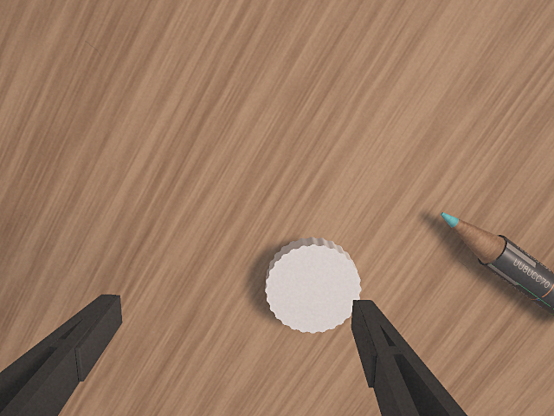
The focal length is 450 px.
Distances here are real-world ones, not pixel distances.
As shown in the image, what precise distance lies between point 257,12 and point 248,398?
20.8cm

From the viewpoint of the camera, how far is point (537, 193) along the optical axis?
0.760 ft

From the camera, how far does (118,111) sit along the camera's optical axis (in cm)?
22.1

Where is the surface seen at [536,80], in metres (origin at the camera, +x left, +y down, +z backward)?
(-0.125, -0.062, -0.217)

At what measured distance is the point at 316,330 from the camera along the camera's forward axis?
9.35 inches

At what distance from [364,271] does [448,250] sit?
0.150 ft

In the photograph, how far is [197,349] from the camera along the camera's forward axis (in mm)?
254

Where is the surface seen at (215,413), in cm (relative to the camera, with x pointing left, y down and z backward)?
(3.6, 12.1, -26.5)

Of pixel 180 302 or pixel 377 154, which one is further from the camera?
pixel 180 302

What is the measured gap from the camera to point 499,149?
0.226 meters

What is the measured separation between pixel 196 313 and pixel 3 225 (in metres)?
0.111

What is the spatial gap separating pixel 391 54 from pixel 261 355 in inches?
6.84

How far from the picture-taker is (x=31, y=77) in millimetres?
217

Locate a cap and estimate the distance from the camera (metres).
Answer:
(312, 285), 0.231 metres

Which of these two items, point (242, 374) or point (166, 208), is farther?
point (242, 374)

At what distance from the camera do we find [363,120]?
0.222 metres

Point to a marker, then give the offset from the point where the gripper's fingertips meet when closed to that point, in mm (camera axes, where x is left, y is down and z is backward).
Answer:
(508, 262), offset (-124, -1, -103)

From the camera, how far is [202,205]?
233 mm

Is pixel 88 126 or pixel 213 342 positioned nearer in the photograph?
pixel 88 126
